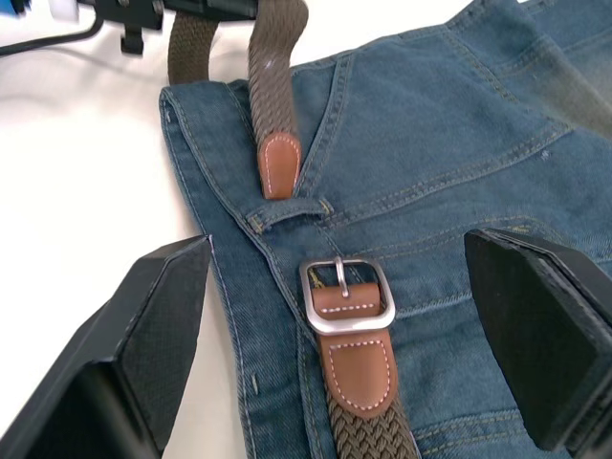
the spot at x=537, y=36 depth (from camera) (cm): 32.8
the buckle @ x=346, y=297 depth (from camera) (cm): 16.7
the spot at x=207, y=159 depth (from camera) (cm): 21.1
